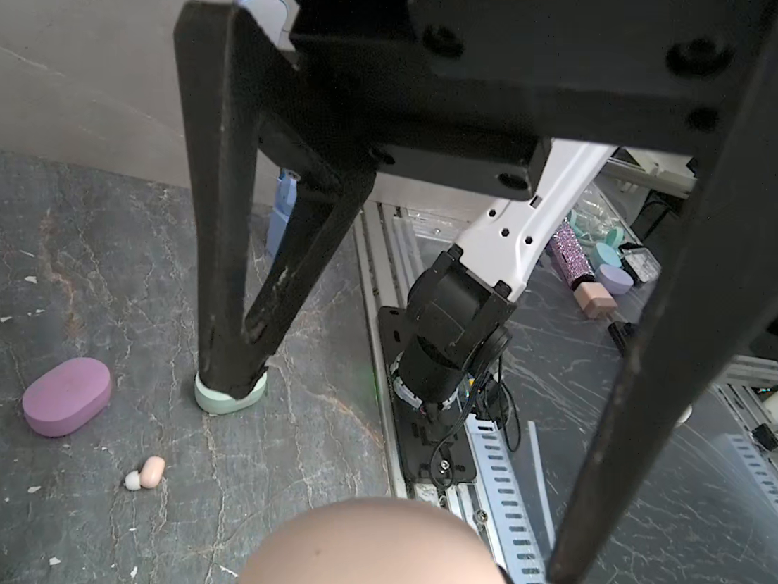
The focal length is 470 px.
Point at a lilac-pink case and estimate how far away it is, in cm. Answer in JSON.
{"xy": [68, 396], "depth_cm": 34.3}
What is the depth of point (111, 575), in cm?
30.3
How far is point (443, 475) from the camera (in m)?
0.42
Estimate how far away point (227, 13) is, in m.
0.09
